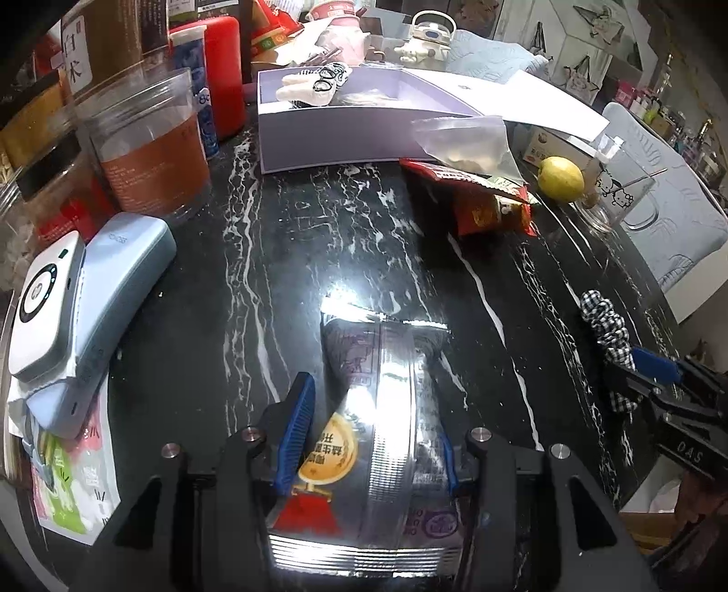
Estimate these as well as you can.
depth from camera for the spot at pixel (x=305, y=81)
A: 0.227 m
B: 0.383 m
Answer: A
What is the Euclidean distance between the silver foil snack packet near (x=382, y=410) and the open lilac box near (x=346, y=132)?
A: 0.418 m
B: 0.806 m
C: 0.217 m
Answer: C
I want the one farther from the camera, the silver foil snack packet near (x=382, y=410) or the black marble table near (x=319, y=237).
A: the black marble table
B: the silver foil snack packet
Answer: A
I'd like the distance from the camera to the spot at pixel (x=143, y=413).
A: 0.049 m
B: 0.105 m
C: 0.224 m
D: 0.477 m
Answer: B
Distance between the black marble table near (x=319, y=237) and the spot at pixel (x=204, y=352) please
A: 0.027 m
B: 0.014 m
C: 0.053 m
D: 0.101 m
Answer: D
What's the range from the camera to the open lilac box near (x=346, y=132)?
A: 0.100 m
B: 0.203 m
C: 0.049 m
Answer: B
